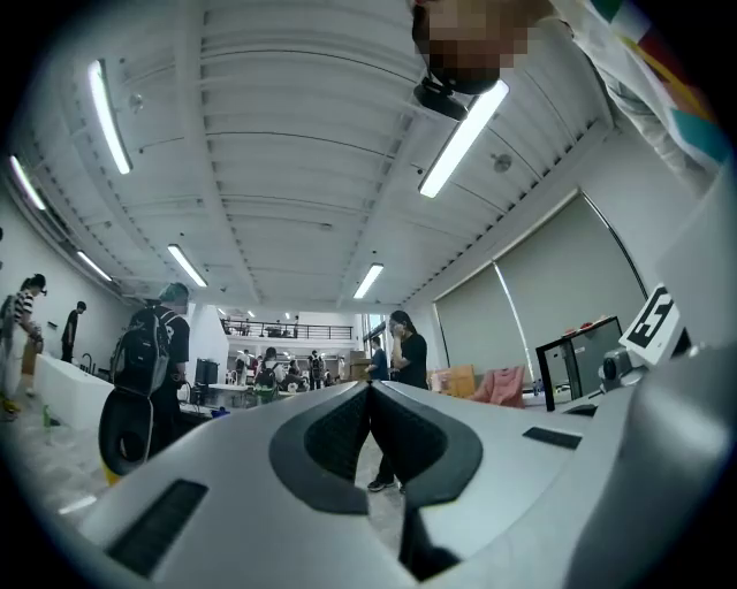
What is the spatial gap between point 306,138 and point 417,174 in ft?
3.780

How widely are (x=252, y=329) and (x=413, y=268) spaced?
15.665ft

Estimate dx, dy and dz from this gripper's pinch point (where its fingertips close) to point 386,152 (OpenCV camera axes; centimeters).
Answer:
(18.5, -144.5, 127.7)

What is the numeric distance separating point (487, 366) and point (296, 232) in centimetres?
379.7

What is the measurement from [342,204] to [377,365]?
9.749ft

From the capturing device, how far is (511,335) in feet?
7.429

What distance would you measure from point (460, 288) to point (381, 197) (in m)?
2.524

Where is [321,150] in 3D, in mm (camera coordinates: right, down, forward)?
(-415, -1376, 1320)

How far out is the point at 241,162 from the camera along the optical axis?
1251 millimetres

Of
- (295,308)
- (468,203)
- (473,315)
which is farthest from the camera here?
(295,308)

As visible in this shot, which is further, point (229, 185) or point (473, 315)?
point (473, 315)

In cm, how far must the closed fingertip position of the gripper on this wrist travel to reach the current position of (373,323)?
493.2

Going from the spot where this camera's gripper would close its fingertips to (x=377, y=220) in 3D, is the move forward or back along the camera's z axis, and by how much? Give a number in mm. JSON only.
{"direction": "forward", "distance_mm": 1941}

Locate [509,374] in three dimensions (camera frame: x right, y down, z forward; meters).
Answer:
(1.961, 1.067, 1.873)

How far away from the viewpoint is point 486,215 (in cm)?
212.3

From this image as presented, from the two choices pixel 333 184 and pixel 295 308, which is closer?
pixel 333 184

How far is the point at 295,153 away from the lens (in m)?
1.306

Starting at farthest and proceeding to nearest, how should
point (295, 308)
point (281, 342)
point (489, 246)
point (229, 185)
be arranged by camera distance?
1. point (281, 342)
2. point (295, 308)
3. point (489, 246)
4. point (229, 185)

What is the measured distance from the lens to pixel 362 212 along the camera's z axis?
6.726ft

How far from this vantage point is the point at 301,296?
4.006m

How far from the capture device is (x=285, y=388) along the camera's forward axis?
307.8cm

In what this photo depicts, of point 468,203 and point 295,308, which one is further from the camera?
point 295,308

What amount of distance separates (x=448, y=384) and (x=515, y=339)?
50.24 inches

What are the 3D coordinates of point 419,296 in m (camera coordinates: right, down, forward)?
(1.346, -0.013, 4.276)

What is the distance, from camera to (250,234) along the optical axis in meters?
2.129

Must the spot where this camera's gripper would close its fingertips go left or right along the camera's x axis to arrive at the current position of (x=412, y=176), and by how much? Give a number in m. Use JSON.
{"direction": "right", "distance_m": 0.492}

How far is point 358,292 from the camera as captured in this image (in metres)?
3.322
